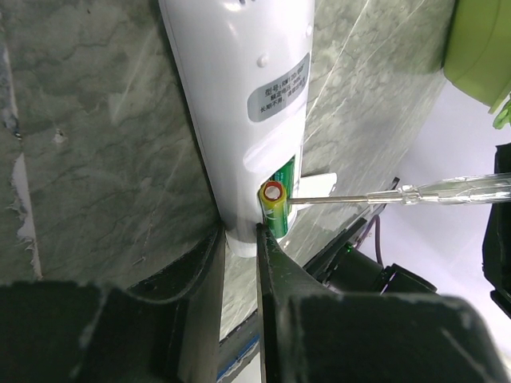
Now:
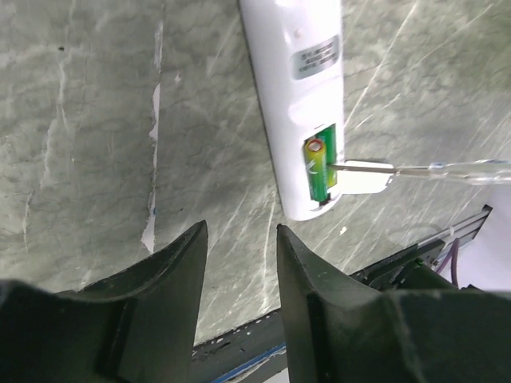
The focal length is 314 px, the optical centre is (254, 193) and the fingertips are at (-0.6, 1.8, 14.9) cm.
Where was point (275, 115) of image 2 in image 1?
[225, 168]
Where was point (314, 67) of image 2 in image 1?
[280, 102]
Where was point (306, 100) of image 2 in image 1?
[267, 143]
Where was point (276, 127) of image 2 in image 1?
[227, 180]
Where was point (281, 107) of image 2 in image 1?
[235, 158]
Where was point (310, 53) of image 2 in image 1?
[276, 86]
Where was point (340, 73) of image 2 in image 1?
[306, 98]
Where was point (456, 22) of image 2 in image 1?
[399, 16]
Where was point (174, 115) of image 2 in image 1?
[61, 194]
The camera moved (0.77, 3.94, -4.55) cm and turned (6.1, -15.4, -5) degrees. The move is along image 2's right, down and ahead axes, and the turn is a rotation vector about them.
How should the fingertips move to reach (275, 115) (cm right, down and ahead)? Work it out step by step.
Match in image 1: (225, 168)
Lens distortion: small
Without the rotation = (225, 168) rotated by (-6.1, 15.4, 5) degrees = (311, 203)
Disparity in y = 203 - 115 = 88 px
Pixels from centre = 203 - 193 = 10 px
Depth = (focal length * move down - pixels from centre * move ahead) / disparity = (314 * 3.94 - 10 * (-4.55)) / 88 = (1237.16 - (-45.5)) / 88 = 1282.66 / 88 = 14.6 cm
Right of the camera = (x - centre x) * depth / focal length = (275 - 254) * 14.6 / 314 = 1.0 cm
Down from the camera = (y - centre y) * depth / focal length = (115 - 193) * 14.6 / 314 = -3.6 cm
From the fingertips = (right, down, depth) - fingertips = (1.0, -3.6, 14.6) - (-0.6, 1.8, 14.9) = (1.6, -5.4, -0.3) cm
Is that point where the fingertips would close? no
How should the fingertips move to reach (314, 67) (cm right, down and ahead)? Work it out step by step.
Match in image 1: (280, 102)
Lens distortion: small
Without the rotation = (280, 102) rotated by (-6.1, 15.4, 5) degrees = (374, 139)
Disparity in y = 139 - 67 = 72 px
Pixels from centre = 139 - 193 = -54 px
Depth = (focal length * move down - pixels from centre * move ahead) / disparity = (314 * 3.94 - (-54) * (-4.55)) / 72 = (1237.16 - 245.7) / 72 = 991.46 / 72 = 13.8 cm
Right of the camera = (x - centre x) * depth / focal length = (314 - 254) * 13.8 / 314 = 2.6 cm
Down from the camera = (y - centre y) * depth / focal length = (67 - 193) * 13.8 / 314 = -5.5 cm
From the fingertips = (right, down, depth) - fingertips = (2.6, -5.5, 13.8) - (-0.6, 1.8, 14.9) = (3.2, -7.3, -1.1) cm
Is that point where the fingertips would close? no
